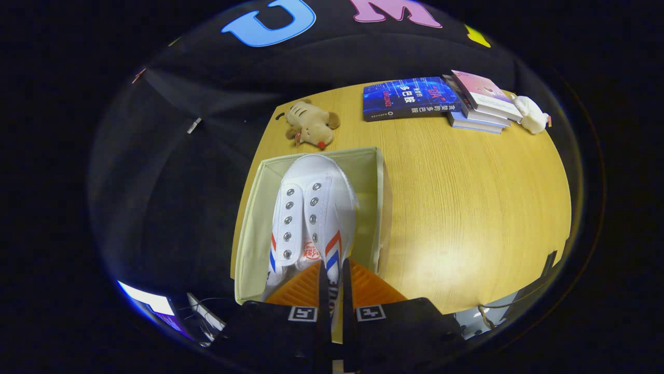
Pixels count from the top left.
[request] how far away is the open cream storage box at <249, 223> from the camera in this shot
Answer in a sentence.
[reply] The camera is 23.3 cm from the open cream storage box at <249, 223>.
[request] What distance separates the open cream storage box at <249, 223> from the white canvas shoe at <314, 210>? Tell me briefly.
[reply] Straight line: 14.8 cm.
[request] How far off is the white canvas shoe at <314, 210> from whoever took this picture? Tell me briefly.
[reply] Maybe 14.5 cm.
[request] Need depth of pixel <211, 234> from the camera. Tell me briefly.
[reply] Close to 67.2 cm.
